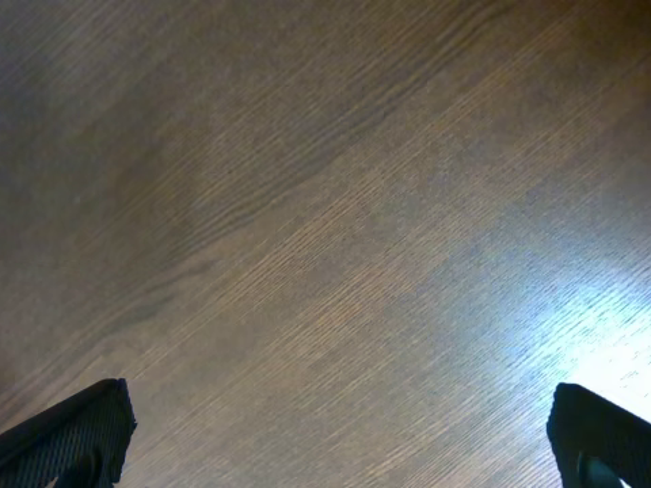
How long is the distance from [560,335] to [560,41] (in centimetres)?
19.7

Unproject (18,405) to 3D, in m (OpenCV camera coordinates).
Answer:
(-0.225, 0.119, 0.325)

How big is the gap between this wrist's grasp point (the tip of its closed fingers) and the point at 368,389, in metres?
0.221

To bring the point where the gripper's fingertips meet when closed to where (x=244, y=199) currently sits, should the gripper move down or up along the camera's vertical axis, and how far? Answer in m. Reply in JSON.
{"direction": "up", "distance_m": 0.065}

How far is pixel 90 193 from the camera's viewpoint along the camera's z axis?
31.7 cm

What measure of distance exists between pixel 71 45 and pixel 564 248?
0.372m

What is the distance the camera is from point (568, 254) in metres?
0.289

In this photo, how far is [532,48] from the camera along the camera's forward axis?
28.8cm

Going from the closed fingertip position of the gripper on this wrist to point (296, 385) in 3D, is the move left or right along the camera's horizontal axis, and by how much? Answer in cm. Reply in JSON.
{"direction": "left", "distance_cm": 2.2}

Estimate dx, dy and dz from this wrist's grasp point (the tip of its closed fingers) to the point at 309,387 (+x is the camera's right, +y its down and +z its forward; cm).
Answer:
(-1.3, 6.5, 21.2)

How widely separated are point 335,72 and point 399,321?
176mm

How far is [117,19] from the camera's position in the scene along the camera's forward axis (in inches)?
12.27

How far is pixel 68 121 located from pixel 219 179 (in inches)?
4.64

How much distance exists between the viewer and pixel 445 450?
300 millimetres

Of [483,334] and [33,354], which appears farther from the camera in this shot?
[33,354]

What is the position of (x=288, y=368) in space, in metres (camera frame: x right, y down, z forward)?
(-0.026, 0.086, 0.308)

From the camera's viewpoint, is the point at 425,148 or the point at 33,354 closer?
the point at 425,148

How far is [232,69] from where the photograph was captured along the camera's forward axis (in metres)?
0.306

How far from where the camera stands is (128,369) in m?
0.318

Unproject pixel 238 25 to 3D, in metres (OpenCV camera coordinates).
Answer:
(-0.060, -0.152, 0.304)

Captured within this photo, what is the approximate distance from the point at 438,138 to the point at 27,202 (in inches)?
11.63

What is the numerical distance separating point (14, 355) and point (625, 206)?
0.442 m

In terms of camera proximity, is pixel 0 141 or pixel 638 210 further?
pixel 0 141

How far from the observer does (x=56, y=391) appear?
1.059 ft

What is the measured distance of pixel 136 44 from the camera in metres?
0.311
